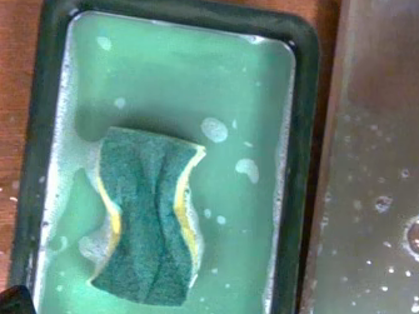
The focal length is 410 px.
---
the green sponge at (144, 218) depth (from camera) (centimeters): 28
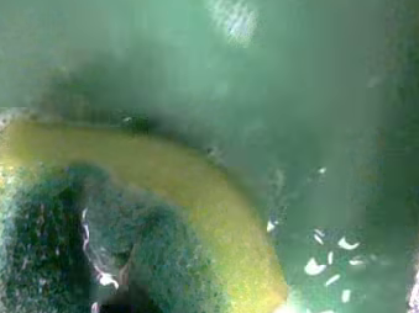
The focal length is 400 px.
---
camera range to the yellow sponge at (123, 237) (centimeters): 8
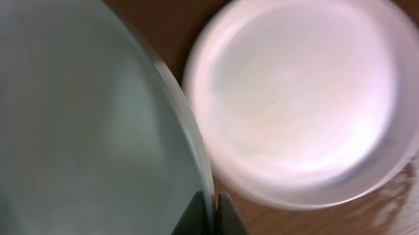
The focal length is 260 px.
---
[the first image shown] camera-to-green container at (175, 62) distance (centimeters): 31
